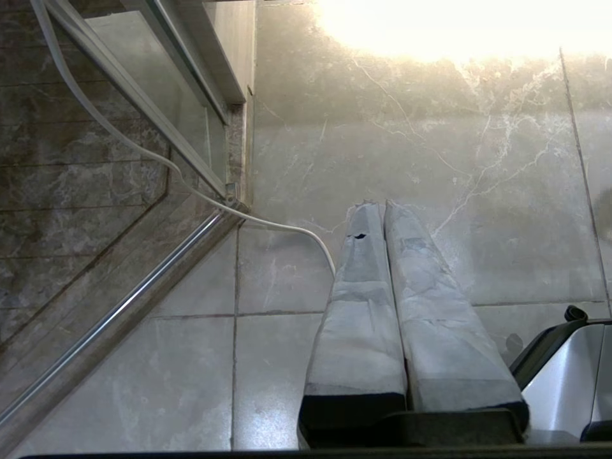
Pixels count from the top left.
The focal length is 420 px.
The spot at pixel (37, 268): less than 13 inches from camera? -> No.
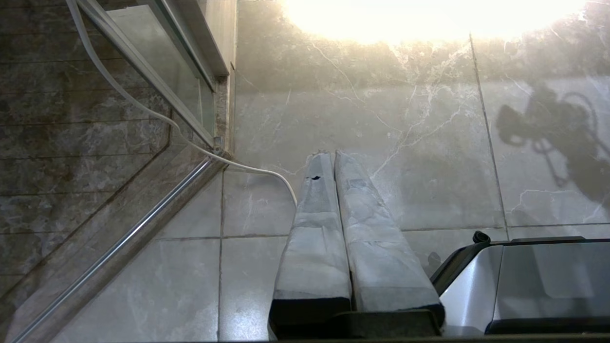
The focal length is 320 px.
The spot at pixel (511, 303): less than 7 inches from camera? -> No.
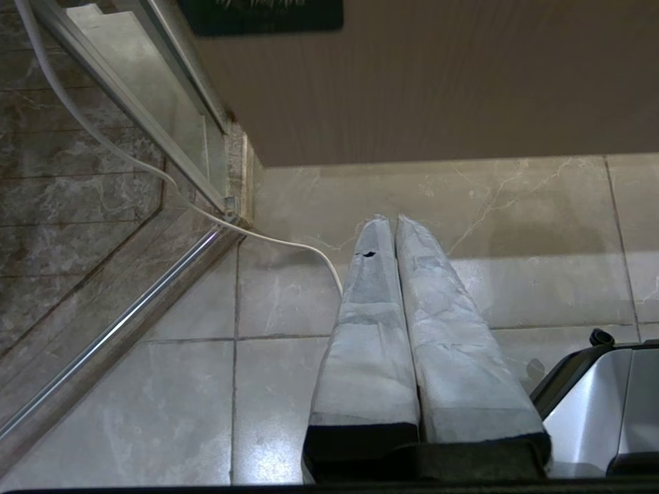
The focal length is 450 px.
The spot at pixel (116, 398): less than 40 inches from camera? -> Yes.
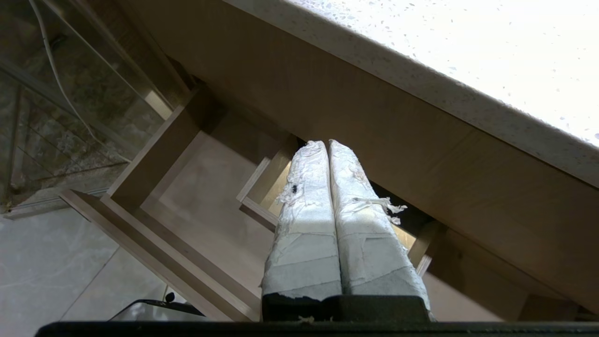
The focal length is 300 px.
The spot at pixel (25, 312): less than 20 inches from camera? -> No.
